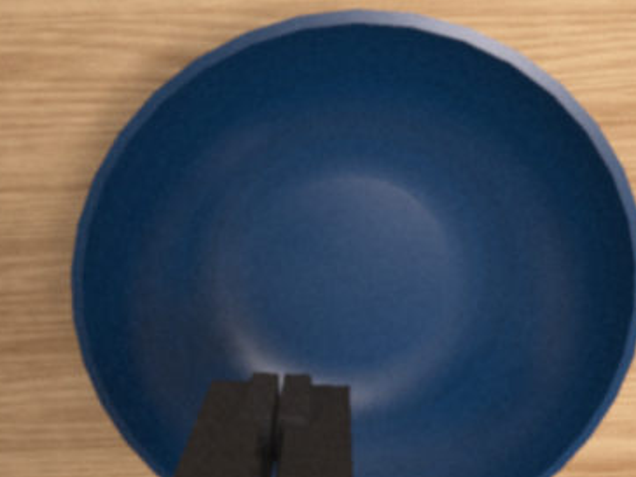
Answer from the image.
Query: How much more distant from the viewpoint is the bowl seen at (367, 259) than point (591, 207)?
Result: 1.2 inches.
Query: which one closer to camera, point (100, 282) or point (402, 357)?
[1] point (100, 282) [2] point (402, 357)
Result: 1
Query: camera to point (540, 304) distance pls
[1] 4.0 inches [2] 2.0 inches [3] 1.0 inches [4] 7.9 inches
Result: 4
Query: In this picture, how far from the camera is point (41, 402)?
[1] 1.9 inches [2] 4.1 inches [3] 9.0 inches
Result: 3
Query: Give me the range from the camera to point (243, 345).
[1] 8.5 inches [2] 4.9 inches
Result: 1
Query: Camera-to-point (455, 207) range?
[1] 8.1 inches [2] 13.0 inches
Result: 1
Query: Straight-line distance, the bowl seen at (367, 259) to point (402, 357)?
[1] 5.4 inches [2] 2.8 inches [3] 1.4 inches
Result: 3
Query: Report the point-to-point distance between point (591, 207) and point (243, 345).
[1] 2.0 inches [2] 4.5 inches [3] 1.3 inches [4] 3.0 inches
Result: 2
